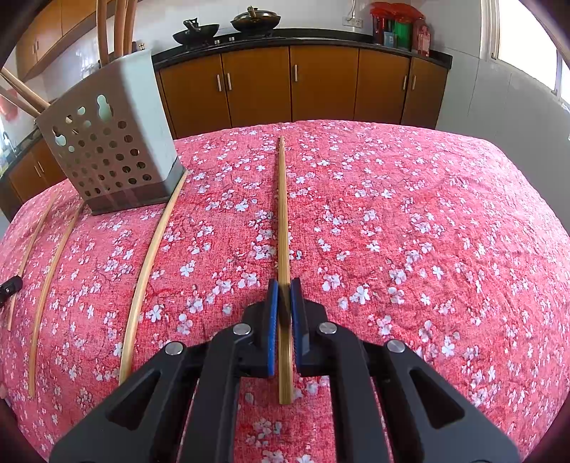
What distance separates the surface at (432,189) from the camera? No need to be exact. -> approx. 188 millimeters
From this vantage point, how far off is the surface at (457,186)? No need to be exact. -> approx. 193 millimeters
Give the range difference of the surface at (469,208) relative to the surface at (150,291). No need to be exact. -> approx. 42 millimeters
Length of the straight line joining the surface at (457,186) and the surface at (469,208)? No need to be exact. -> approx. 38 millimeters
